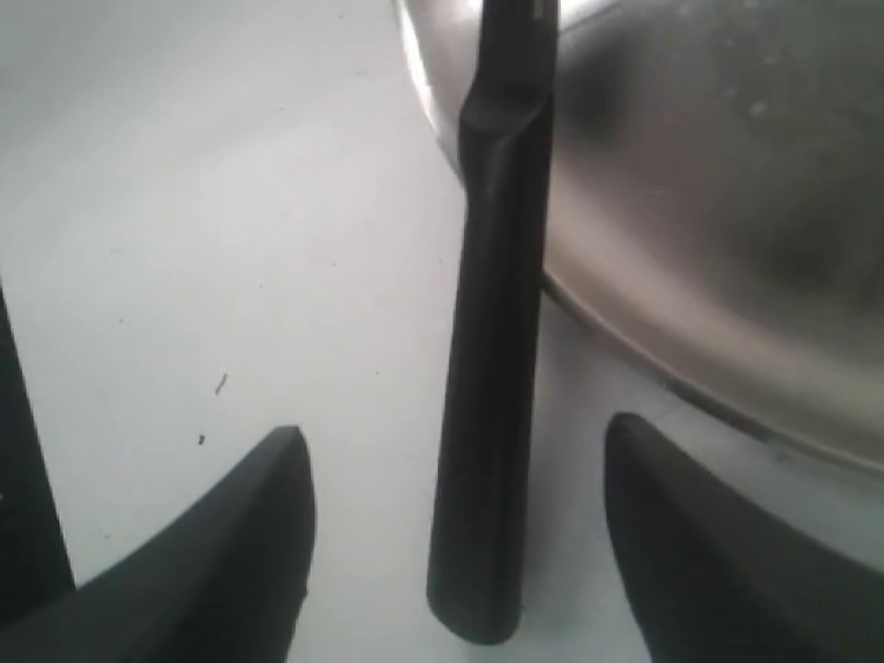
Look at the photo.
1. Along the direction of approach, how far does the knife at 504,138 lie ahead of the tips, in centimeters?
2.8 centimeters from the fingertips.
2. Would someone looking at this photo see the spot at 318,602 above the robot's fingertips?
No.
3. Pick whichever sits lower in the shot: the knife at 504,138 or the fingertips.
The fingertips are lower in the shot.
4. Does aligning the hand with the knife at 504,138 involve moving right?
yes
